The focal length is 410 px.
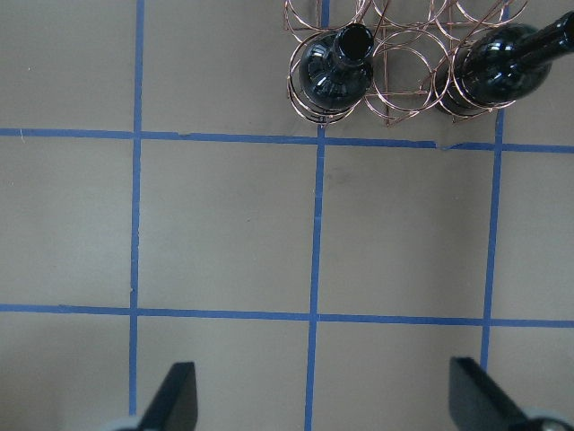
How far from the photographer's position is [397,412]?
0.572 m

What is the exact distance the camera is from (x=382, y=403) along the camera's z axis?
571 millimetres

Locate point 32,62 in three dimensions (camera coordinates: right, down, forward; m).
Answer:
(-0.341, -0.197, 0.541)

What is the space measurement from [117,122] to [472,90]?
43.3 centimetres

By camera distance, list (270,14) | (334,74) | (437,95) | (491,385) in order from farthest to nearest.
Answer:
(270,14) > (437,95) > (334,74) > (491,385)

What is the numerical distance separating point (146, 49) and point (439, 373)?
0.585 metres

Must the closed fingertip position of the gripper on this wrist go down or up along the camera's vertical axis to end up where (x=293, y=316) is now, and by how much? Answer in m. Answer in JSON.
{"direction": "down", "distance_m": 0.081}

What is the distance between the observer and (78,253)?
0.557 m

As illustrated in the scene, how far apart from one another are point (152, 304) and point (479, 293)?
0.443 m

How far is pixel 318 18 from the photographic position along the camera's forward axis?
0.540 m

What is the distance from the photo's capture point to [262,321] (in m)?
0.564

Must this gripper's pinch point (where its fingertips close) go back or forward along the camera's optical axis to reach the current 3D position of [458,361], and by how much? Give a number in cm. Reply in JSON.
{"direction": "back", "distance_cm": 1.9}

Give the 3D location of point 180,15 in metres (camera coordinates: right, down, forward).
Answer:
(-0.145, -0.256, 0.538)

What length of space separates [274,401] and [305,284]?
0.555 feet

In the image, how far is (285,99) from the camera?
0.546 meters

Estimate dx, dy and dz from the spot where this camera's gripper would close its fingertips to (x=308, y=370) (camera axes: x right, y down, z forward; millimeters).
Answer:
(11, 156, 409)

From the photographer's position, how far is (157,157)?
0.550 meters

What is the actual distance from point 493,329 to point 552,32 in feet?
1.306

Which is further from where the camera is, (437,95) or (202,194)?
(202,194)

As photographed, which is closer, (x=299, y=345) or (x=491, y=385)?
(x=491, y=385)

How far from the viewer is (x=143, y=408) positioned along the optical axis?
1.873ft

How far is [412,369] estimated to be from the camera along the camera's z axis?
56.9cm

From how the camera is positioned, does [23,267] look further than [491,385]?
Yes

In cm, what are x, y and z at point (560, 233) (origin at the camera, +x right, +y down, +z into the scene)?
(36.2, 2.7, 55.8)

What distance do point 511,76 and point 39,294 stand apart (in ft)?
2.037

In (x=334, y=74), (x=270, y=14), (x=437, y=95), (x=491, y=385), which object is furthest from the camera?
(x=270, y=14)

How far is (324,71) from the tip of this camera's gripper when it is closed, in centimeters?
28.1
